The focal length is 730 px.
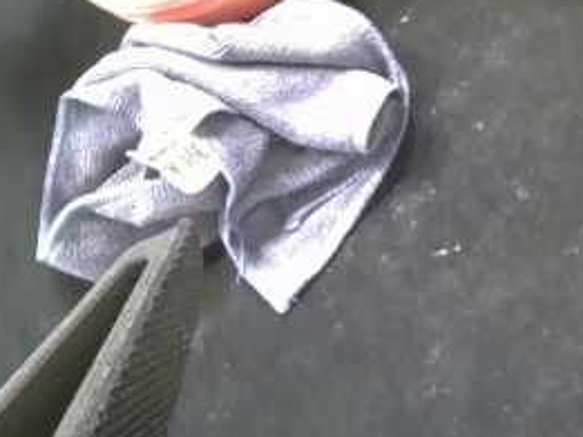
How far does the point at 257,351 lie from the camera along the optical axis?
290 mm

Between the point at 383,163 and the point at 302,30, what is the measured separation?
62 millimetres

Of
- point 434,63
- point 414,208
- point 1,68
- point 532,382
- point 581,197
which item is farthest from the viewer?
point 1,68

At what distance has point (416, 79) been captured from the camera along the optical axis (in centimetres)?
32.3

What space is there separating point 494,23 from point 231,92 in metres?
0.121

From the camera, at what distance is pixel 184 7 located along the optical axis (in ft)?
1.094

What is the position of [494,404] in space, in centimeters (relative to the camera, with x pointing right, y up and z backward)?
(7.0, -6.4, -24.0)

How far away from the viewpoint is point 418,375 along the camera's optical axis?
0.843 feet

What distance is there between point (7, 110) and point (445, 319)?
0.277 meters

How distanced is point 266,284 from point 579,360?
127mm

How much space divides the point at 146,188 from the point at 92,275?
0.050m

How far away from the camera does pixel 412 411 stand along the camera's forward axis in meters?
0.251

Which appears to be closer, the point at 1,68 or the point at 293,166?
the point at 293,166

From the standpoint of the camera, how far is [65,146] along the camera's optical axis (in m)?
0.328

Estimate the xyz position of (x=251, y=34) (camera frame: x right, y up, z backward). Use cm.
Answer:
(-1.4, 7.2, -30.2)

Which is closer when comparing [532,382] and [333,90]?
[532,382]

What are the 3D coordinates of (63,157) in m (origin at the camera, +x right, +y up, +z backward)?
(-0.094, 0.025, -0.330)

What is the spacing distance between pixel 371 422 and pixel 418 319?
0.042m

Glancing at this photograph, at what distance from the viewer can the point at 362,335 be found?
0.274m

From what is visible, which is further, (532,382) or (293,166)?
(293,166)

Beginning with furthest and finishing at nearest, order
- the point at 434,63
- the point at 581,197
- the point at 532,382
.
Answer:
the point at 434,63, the point at 581,197, the point at 532,382

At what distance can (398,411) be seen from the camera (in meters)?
0.254

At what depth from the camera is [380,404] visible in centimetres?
25.8
